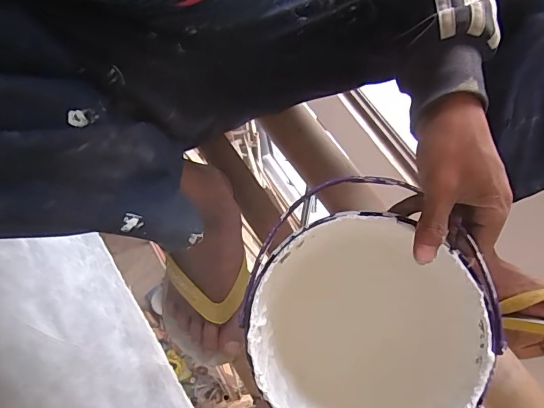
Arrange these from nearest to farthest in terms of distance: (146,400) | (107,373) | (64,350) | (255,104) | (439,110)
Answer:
(439,110), (255,104), (64,350), (107,373), (146,400)

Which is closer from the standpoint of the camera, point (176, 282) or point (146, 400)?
point (176, 282)

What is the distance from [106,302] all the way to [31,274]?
49.4cm

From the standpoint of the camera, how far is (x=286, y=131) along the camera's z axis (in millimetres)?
590

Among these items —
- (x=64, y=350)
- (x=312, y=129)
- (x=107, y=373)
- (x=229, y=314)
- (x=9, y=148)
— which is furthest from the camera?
(x=107, y=373)

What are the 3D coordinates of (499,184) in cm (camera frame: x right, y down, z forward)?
(16.0, -1.3, 29.1)

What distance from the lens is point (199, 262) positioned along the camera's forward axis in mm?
472

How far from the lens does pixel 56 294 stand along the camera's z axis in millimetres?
1112

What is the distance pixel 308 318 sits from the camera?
48.1 centimetres

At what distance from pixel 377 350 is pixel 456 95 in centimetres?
27.1

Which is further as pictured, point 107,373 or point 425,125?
point 107,373

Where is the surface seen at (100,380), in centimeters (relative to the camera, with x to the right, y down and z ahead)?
(-42.3, 44.1, 105.5)

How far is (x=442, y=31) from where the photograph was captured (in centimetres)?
30.3

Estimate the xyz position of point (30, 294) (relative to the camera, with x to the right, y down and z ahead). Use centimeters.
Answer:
(-54.2, 20.5, 97.4)

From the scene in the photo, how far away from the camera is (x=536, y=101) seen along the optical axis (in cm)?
49.8

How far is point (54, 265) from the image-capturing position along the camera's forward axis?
1237 millimetres

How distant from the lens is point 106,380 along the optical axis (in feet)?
3.567

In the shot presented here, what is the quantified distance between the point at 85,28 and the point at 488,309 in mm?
320

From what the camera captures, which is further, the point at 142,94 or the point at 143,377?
the point at 143,377

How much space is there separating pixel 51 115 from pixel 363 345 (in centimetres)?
36.3

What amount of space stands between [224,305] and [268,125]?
0.852 ft

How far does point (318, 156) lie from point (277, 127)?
0.231ft

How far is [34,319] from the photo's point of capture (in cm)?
90.7
